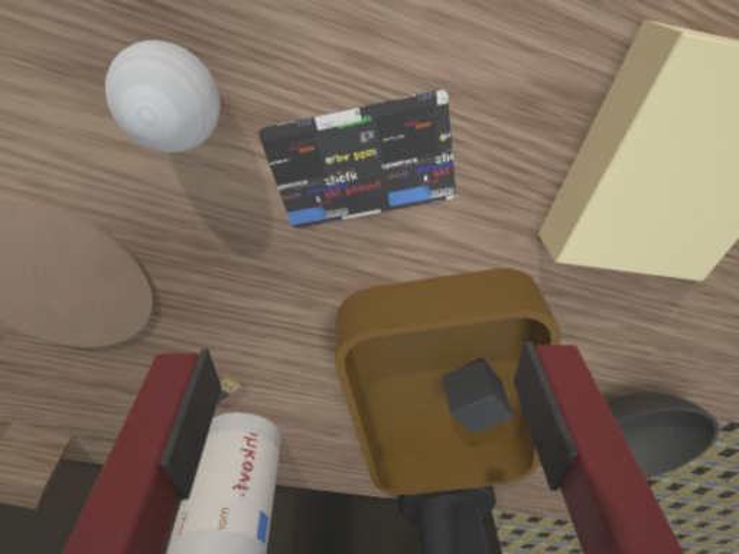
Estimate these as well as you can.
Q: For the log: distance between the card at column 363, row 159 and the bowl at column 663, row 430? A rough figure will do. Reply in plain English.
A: The direct distance between the card at column 363, row 159 and the bowl at column 663, row 430 works out to 0.33 m.
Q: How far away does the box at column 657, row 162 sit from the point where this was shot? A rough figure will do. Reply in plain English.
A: The scene depth at the box at column 657, row 162 is 0.19 m.
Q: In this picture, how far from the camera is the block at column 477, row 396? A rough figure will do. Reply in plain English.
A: Seen from the camera, the block at column 477, row 396 lies at a depth of 0.28 m.
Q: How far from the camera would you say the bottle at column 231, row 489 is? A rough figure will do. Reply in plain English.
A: The camera's distance to the bottle at column 231, row 489 comes out to 0.29 m.
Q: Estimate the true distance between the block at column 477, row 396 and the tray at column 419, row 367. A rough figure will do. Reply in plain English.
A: The real-world distance between the block at column 477, row 396 and the tray at column 419, row 367 is approximately 0.04 m.
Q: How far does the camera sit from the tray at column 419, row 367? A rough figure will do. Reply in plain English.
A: The tray at column 419, row 367 has a depth from the camera of 0.30 m.
